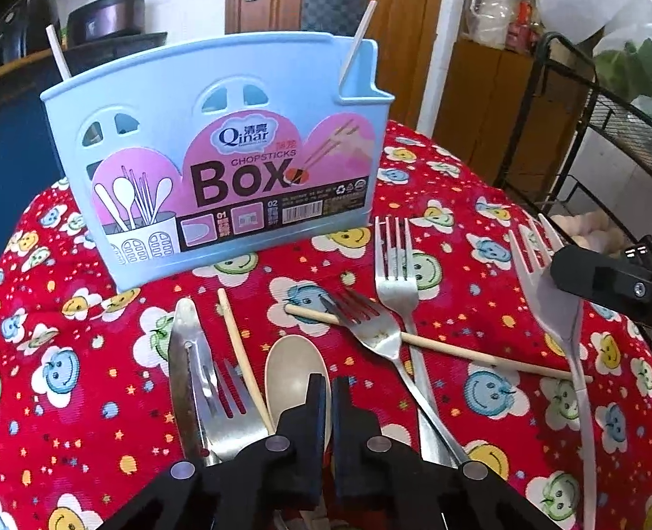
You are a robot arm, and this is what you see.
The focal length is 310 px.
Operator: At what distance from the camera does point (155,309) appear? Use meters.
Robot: 0.143 meters
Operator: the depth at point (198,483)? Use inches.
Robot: 2.2 inches
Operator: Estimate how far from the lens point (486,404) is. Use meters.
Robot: 0.124 meters
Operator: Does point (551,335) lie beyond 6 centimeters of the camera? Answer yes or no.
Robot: yes
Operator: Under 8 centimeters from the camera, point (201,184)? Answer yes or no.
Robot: no
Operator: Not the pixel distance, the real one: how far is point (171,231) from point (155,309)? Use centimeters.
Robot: 4.3 centimeters
